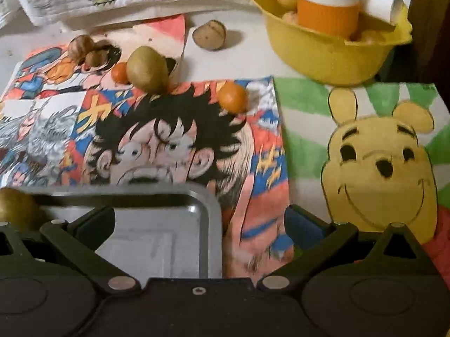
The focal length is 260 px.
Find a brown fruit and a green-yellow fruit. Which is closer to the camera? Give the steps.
Brown fruit: pixel (208, 34), depth ≈ 35.8 cm
Green-yellow fruit: pixel (147, 69), depth ≈ 31.8 cm
Comparison: 31.8 < 35.8
Answer: green-yellow fruit
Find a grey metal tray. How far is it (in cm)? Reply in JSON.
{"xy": [214, 218], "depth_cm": 22.9}
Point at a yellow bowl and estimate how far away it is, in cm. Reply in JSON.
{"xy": [330, 56], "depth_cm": 25.0}
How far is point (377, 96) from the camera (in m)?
0.290
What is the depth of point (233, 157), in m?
0.276
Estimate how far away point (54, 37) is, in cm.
46.2
